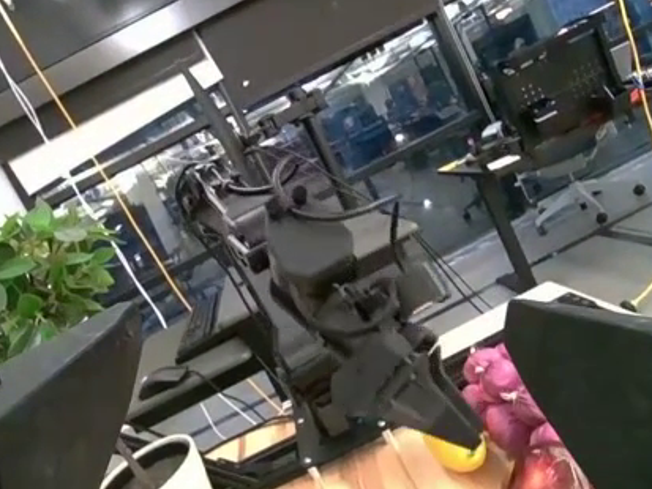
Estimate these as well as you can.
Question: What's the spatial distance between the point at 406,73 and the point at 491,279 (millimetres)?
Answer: 1583

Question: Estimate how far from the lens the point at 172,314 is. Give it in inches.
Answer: 142.5

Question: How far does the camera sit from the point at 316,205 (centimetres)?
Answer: 39.7

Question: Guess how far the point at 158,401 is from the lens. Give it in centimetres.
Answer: 100.8

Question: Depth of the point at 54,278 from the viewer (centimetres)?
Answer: 46.0

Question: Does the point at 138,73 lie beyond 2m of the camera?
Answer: Yes.

